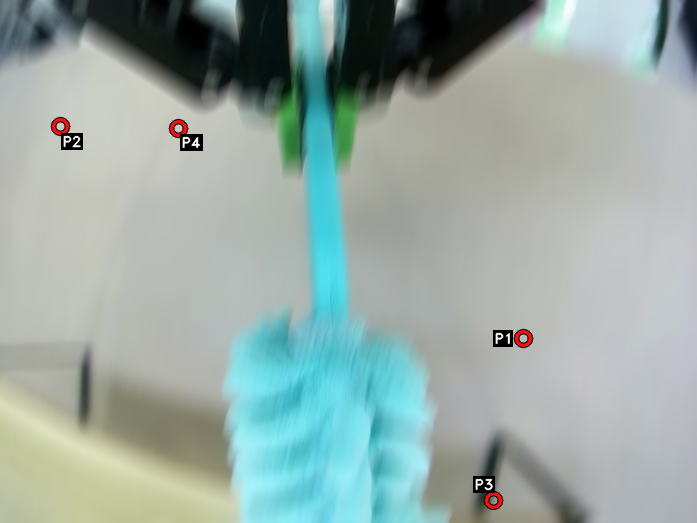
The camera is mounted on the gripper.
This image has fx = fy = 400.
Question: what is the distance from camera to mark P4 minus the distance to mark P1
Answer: 67 millimetres

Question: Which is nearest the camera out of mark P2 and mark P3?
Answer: mark P3

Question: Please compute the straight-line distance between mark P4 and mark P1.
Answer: 383 millimetres

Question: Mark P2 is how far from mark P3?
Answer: 633 millimetres

